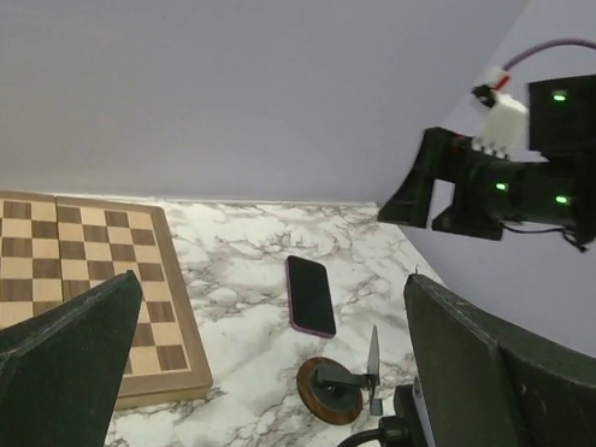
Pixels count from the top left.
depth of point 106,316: 12.3 centimeters.
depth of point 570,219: 38.4 centimeters.
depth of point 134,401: 46.3 centimeters.
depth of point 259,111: 72.5 centimeters.
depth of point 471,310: 11.0 centimeters.
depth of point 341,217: 95.4 centimeters.
